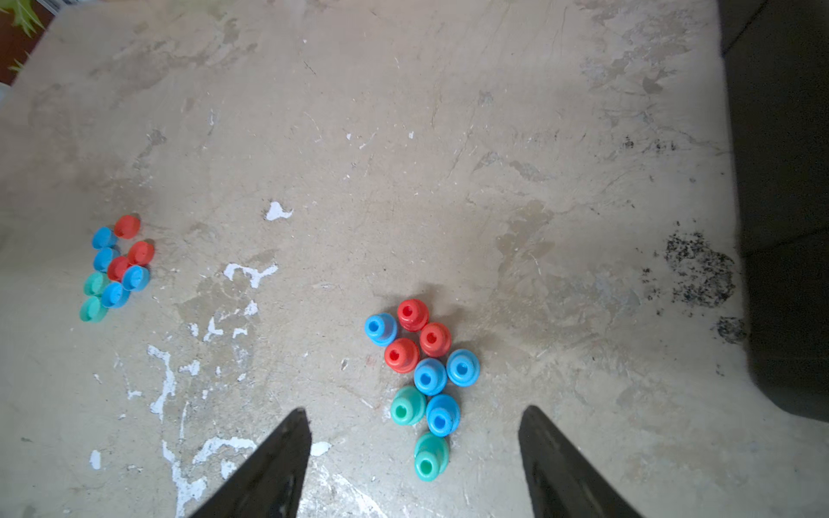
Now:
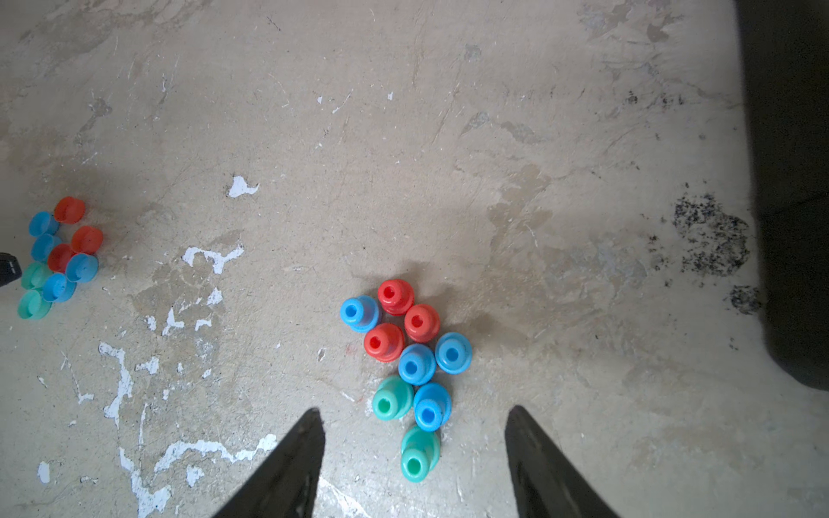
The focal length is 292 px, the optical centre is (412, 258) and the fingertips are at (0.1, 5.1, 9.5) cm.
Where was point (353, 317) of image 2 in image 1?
[375, 331]
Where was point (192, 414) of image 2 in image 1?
[227, 413]
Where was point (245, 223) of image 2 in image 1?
[280, 243]
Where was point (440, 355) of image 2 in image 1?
[451, 369]
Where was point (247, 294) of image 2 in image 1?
[280, 307]
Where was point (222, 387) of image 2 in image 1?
[255, 390]
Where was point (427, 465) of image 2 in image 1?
[438, 468]
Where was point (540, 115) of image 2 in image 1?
[545, 156]
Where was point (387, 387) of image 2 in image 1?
[403, 396]
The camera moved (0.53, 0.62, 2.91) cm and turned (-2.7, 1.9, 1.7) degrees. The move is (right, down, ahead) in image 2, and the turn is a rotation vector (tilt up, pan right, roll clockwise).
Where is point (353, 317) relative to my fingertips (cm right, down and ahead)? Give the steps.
Match in image 1: (375, 331)
Lens distortion: small
With the camera's turn undone = (375, 331) rotated by (2.7, -1.9, -1.7) degrees = (368, 318)
Shift in x = 368 - 353 = 15 px
Pixels from centre = 368 - 412 = -44 px
Depth = (focal length · move right - pixels from centre · move ahead) / shift = (292 · 0.53 - (-44) · 2.91) / 15 = (154.76 - (-128.04)) / 15 = 282.8 / 15 = 18.9 cm
Right of the camera ≈ -3.8 cm
Down from the camera ≈ 3.6 cm
Offset = (right, down, depth) - fingertips = (-3.8, 3.6, 18.9) - (0.1, 5.1, 9.5) = (-3.9, -1.5, 9.4) cm
Is that point where the fingertips would close? no
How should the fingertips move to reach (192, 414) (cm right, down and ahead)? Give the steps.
Match in image 1: (227, 413)
Lens distortion: small
With the camera's turn undone = (227, 413) rotated by (2.7, -1.9, -1.7) degrees = (222, 404)
Shift in x = 222 - 192 = 30 px
Pixels from centre = 222 - 412 = -190 px
Depth = (focal length · move right - pixels from centre · move ahead) / shift = (292 · 0.53 - (-190) · 2.91) / 30 = (154.76 - (-552.9)) / 30 = 707.66 / 30 = 23.6 cm
Right of the camera ≈ -17.9 cm
Down from the camera ≈ 11.8 cm
Offset = (right, down, depth) - fingertips = (-17.9, 11.8, 23.6) - (0.1, 5.1, 9.5) = (-18.0, 6.7, 14.1) cm
Is that point where the fingertips would close? no
